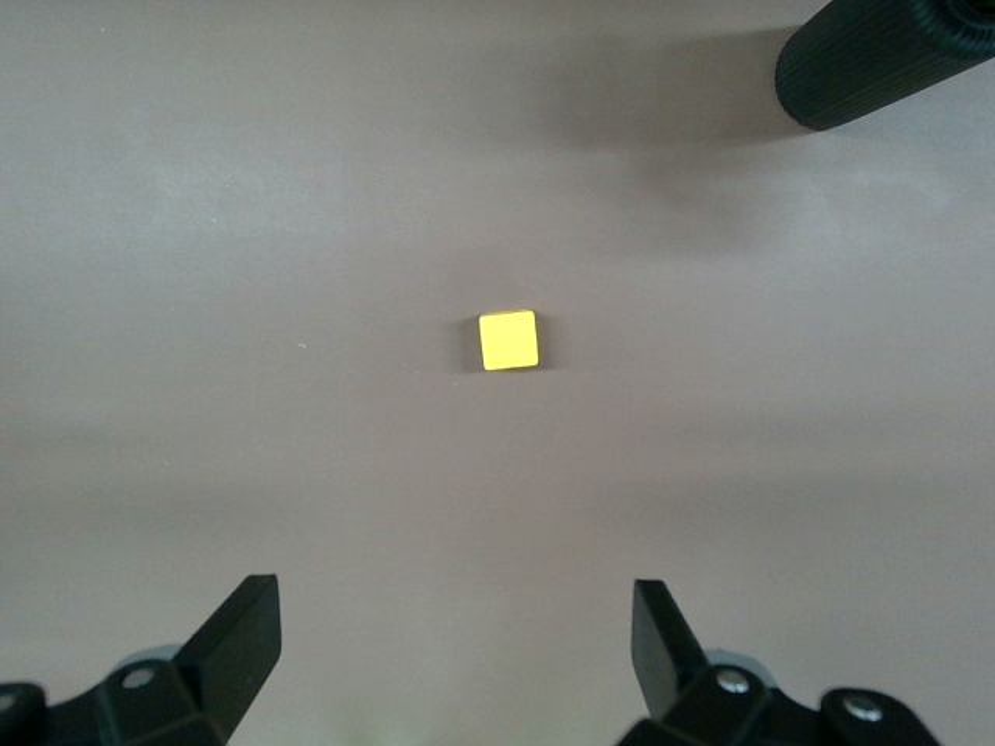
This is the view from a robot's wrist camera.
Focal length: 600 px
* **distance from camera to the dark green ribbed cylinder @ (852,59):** 43.1 cm.
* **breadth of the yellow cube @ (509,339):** 5.0 cm.
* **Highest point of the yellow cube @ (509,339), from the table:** 5.1 cm.
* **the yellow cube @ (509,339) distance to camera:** 54.1 cm.
